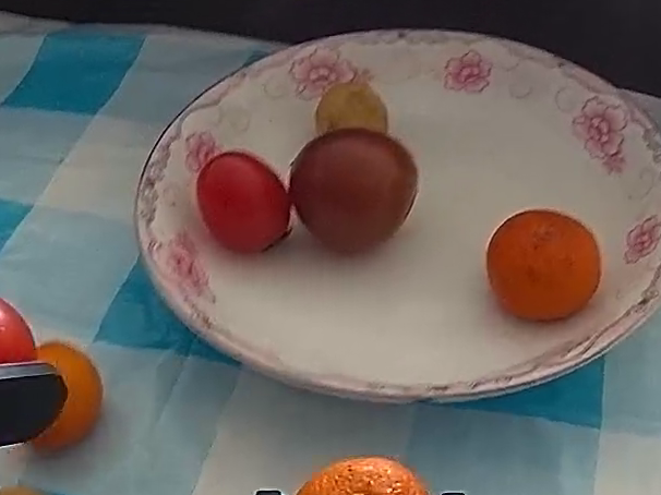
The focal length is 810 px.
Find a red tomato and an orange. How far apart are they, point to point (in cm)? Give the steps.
Red tomato: at (243, 201), depth ≈ 25.3 cm
Orange: at (544, 251), depth ≈ 23.2 cm
Difference in the image plane ≈ 9.3 cm
Depth difference = 25.3 - 23.2 = 2.1 cm
Total distance = √(difference in the image plane² + depth difference²) = √(9.3² + 2.1²) = 9.5 cm
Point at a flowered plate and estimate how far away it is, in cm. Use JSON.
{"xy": [626, 299], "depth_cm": 22.7}
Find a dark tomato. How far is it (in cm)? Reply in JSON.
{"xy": [352, 186], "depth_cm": 24.9}
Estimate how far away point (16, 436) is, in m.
0.15
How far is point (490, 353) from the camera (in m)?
0.24
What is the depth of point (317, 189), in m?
0.25
